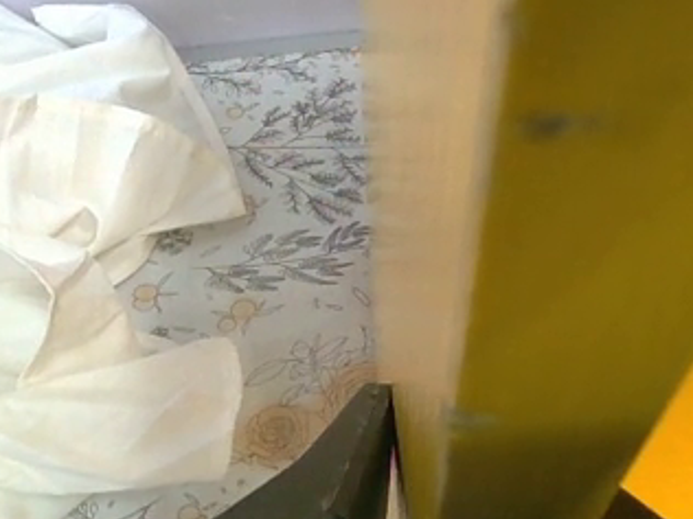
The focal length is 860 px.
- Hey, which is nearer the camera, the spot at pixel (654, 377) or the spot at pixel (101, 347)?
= spot at pixel (654, 377)
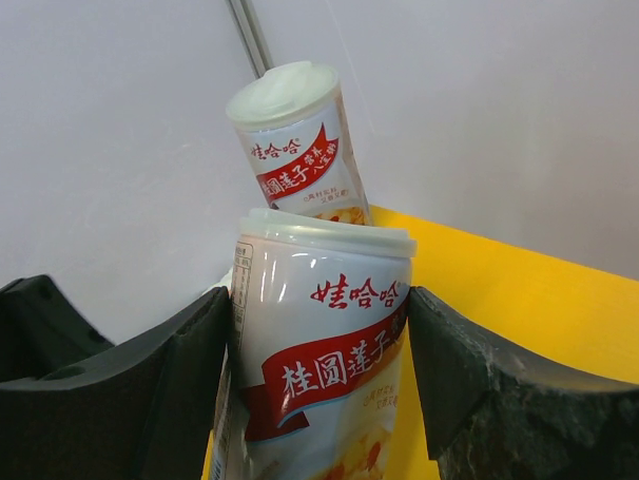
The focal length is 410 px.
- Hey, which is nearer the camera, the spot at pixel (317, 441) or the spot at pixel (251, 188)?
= spot at pixel (317, 441)
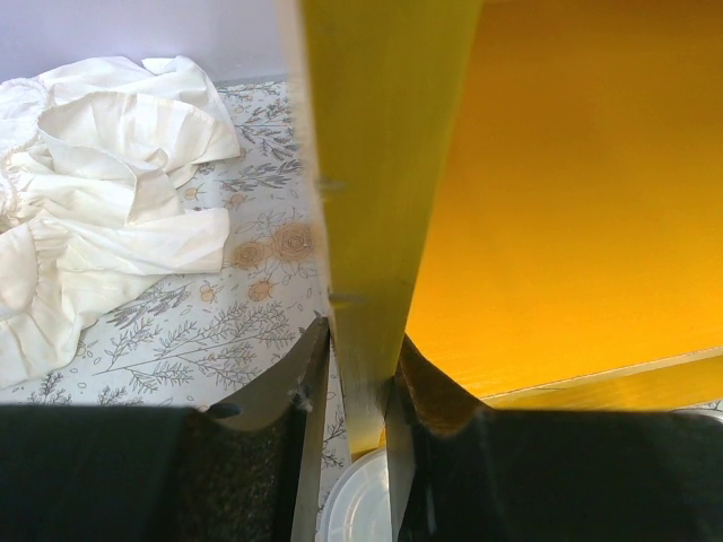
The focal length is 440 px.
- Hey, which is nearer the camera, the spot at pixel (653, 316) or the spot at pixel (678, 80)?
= spot at pixel (653, 316)
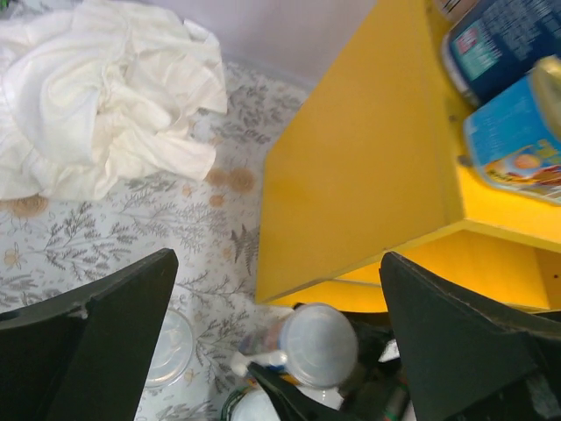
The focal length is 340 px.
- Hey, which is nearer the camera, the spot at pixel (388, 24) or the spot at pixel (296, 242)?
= spot at pixel (388, 24)
